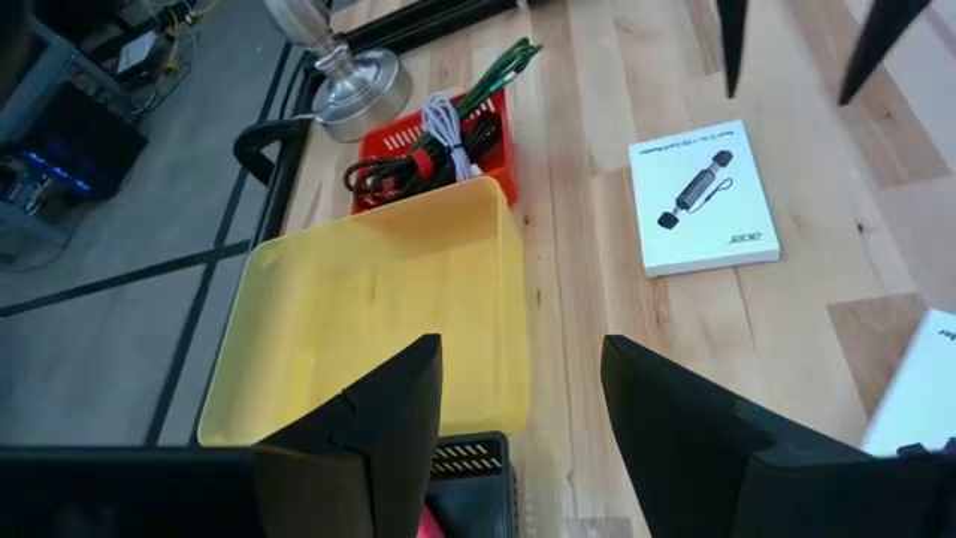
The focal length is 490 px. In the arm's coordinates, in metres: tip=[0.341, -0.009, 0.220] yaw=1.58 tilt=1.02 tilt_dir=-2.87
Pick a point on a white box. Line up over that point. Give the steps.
White box: pixel (722, 233)
Where the gripper would land: (650, 516)
Gap right in the picture: about 0.081 m
Gap up in the picture: about 0.162 m
Picture right, in the arm's axes = (cos(yaw), sin(yaw)) = (cos(1.58), sin(1.58)) = (-0.009, 1.000)
Picture up, in the arm's axes = (-sin(yaw), cos(yaw)) = (-1.000, -0.009)
Move = gap right * picture right + gap up * picture up = 0.081 * (-0.009, 1.000) + 0.162 * (-1.000, -0.009) = (-0.163, 0.080) m
Target = tip + move = (0.341, -0.009) + (-0.163, 0.080) = (0.178, 0.071) m
Length of the move = sqrt((-0.163)^2 + 0.080^2) = 0.182 m
Lined up before moving (within 0.02 m)? 0.182 >= 0.02, so no
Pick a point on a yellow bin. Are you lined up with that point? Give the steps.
Yellow bin: pixel (407, 271)
Where the gripper would land: (650, 516)
Gap right in the picture: about -0.176 m
Gap up in the picture: about 0.215 m
Picture right, in the arm's axes = (cos(yaw), sin(yaw)) = (cos(1.58), sin(1.58)) = (-0.009, 1.000)
Picture up, in the arm's axes = (-sin(yaw), cos(yaw)) = (-1.000, -0.009)
Move = gap right * picture right + gap up * picture up = -0.176 * (-0.009, 1.000) + 0.215 * (-1.000, -0.009) = (-0.213, -0.178) m
Target = tip + move = (0.341, -0.009) + (-0.213, -0.178) = (0.128, -0.187) m
Length of the move = sqrt((-0.213)^2 + (-0.178)^2) = 0.278 m
Lined up (within 0.02 m)? 0.278 >= 0.02, so no
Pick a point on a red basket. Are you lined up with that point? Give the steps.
Red basket: pixel (386, 142)
Where the gripper would land: (650, 516)
Gap right in the picture: about -0.185 m
Gap up in the picture: about 0.345 m
Picture right, in the arm's axes = (cos(yaw), sin(yaw)) = (cos(1.58), sin(1.58)) = (-0.009, 1.000)
Picture up, in the arm's axes = (-sin(yaw), cos(yaw)) = (-1.000, -0.009)
Move = gap right * picture right + gap up * picture up = -0.185 * (-0.009, 1.000) + 0.345 * (-1.000, -0.009) = (-0.343, -0.188) m
Target = tip + move = (0.341, -0.009) + (-0.343, -0.188) = (-0.002, -0.197) m
Length of the move = sqrt((-0.343)^2 + (-0.188)^2) = 0.391 m
Lined up (within 0.02 m)? 0.391 >= 0.02, so no
